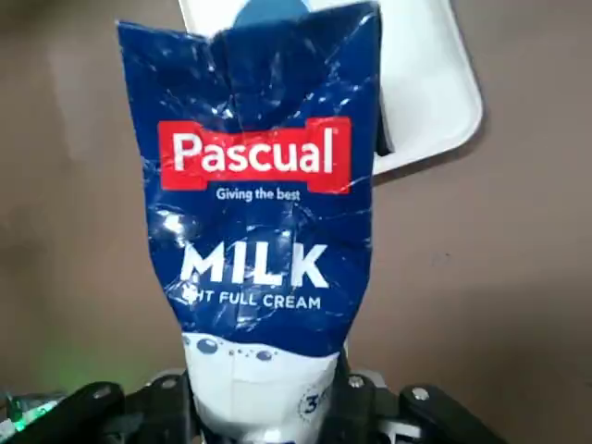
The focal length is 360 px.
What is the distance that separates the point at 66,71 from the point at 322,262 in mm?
616

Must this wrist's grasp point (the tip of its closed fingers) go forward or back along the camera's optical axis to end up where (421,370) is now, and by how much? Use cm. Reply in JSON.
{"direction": "forward", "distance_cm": 20.1}

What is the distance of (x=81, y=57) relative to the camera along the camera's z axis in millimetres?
518

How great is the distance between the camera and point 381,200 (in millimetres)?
365

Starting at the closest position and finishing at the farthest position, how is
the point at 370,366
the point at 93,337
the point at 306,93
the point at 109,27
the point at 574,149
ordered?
1. the point at 306,93
2. the point at 574,149
3. the point at 370,366
4. the point at 109,27
5. the point at 93,337

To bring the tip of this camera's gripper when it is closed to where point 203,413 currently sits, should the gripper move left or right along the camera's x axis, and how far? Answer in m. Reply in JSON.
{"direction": "left", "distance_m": 0.017}

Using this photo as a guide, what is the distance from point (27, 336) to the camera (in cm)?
59.1

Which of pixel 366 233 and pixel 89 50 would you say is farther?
pixel 89 50

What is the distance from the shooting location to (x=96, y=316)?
0.528 meters

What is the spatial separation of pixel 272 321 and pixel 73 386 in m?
0.624

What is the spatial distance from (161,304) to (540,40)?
50.6 centimetres

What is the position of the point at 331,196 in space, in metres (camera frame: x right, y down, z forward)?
(0.008, -0.006, 0.081)

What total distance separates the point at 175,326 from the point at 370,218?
451mm

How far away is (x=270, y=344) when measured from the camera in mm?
87

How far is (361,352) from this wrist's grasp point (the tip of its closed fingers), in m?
0.250

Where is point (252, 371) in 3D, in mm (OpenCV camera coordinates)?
(-11, 37, 89)

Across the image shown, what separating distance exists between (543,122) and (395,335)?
0.784 feet

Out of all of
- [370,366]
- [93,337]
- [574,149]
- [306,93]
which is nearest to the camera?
[306,93]

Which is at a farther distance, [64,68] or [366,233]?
[64,68]

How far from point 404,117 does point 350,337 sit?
23.3 centimetres

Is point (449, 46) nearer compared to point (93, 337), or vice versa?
point (449, 46)

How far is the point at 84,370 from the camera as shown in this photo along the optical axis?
1.778 ft

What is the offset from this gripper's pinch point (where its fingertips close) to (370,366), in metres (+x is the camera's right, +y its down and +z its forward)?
(0.086, 0.097, 0.221)

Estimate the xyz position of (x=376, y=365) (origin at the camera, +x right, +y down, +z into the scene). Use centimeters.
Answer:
(8.3, 14.9, 37.4)

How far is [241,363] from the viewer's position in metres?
0.089

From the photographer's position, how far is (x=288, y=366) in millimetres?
89

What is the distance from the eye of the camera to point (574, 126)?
301 millimetres
